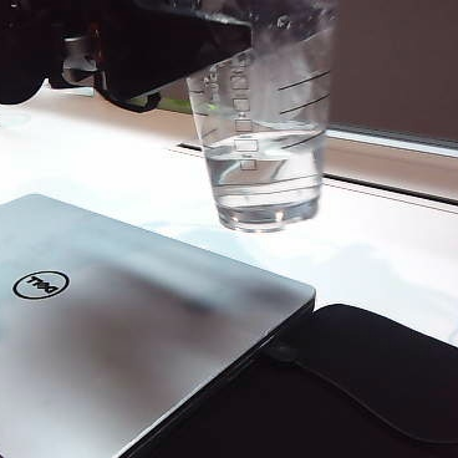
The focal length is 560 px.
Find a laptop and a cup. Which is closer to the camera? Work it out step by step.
Laptop: at (57, 330), depth ~ 35.8 cm
Cup: at (259, 102), depth ~ 30.1 cm
Depths: 30.1 < 35.8
Answer: cup
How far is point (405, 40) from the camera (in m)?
0.62
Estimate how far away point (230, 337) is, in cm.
33.9
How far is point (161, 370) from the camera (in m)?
0.32
